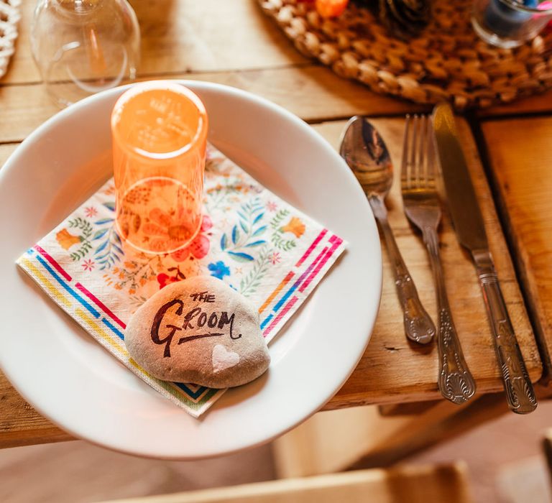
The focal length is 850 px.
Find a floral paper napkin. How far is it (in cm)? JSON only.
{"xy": [218, 249], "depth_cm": 56.4}
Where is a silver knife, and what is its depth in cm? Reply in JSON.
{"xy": [480, 259], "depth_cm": 60.4}
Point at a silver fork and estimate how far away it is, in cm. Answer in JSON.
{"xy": [428, 225], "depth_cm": 60.9}
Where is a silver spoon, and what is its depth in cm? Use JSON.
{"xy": [376, 189], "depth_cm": 61.4}
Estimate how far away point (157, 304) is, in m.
0.520
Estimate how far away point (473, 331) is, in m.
0.584
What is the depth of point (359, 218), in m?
0.554
